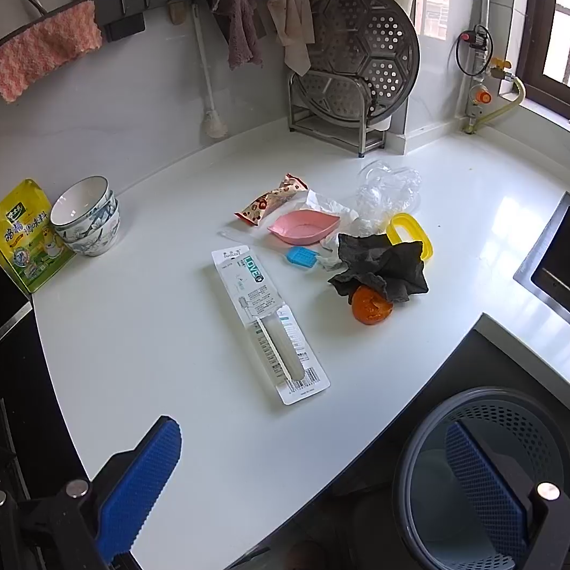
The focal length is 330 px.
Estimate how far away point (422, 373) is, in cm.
34.1
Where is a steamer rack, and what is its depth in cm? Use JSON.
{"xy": [357, 75], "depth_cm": 48.5}
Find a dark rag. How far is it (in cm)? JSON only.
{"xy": [381, 268], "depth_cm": 35.1}
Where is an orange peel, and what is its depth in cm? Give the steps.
Location: (371, 306)
Edge pixels: (350, 296), (386, 318)
Apparent span = sqrt((386 - 350)**2 + (318 - 296)**2) = 42 px
Real span ~ 4.7 cm
Depth = focal length * real span / apparent span = 330 * 4.7 / 42 = 36.9 cm
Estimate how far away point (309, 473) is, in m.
0.287
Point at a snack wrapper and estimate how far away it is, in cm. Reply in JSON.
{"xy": [271, 198], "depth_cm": 48.0}
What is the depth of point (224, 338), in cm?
37.2
